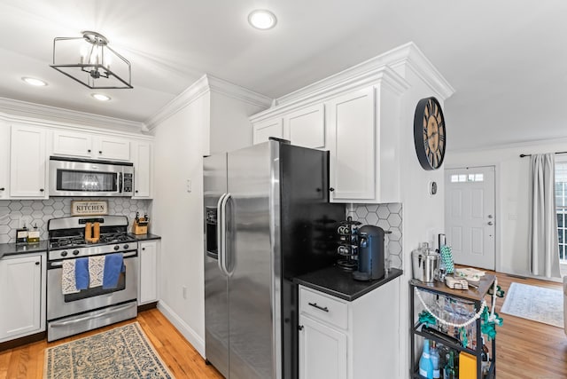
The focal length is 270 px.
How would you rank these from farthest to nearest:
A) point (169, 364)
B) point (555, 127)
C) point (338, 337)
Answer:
point (555, 127) → point (169, 364) → point (338, 337)

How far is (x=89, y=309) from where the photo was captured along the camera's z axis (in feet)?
9.81

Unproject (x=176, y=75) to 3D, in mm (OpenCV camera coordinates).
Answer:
(-969, -1037, 2465)

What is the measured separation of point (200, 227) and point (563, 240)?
257 inches

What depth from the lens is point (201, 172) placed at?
2625 millimetres

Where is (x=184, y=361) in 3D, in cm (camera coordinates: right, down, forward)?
(-89, 156, 246)

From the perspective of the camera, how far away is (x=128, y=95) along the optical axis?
2.95 meters

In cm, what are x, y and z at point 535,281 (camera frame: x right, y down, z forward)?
(460, 168, 495)

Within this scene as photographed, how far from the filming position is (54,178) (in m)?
3.06

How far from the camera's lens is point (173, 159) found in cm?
321

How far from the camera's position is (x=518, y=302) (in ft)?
13.1

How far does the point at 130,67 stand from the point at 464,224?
6638 mm

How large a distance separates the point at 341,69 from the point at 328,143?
0.73 metres

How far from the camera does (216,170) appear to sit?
227cm

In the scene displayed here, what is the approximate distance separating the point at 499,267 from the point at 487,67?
4954 mm

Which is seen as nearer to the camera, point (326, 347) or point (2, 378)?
point (326, 347)

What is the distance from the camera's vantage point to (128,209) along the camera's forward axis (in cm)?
387

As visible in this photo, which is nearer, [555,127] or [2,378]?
[2,378]

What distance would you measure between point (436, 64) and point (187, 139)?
2.43 m

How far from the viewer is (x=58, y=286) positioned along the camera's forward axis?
2824mm

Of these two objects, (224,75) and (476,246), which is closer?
(224,75)

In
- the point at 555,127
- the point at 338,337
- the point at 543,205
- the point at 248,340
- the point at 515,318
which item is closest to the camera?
the point at 338,337

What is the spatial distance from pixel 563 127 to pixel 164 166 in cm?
594
